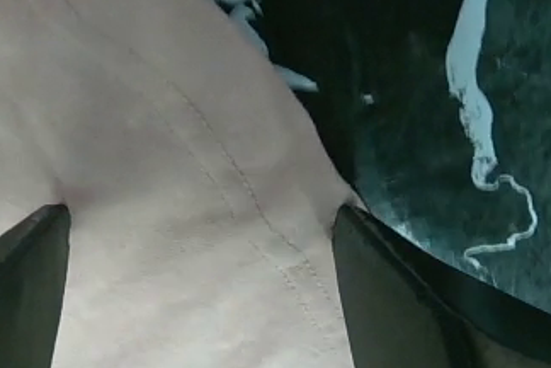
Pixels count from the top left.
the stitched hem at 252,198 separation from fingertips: 13 mm
